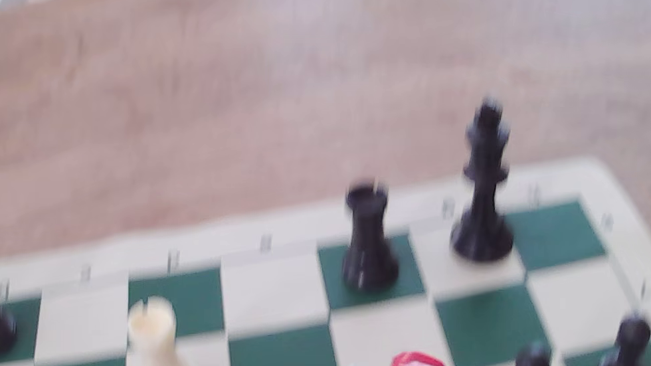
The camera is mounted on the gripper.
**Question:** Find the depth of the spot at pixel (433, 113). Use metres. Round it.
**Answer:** Looks like 0.38 metres.

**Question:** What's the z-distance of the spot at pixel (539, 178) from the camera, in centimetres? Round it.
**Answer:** Roughly 34 centimetres.

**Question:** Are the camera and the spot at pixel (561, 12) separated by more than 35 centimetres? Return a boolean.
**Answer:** true

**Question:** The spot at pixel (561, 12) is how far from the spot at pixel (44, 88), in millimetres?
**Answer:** About 299 millimetres.

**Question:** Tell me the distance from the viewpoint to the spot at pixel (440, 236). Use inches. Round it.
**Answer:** About 12 inches from the camera.

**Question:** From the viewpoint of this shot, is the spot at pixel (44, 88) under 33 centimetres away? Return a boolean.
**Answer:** false

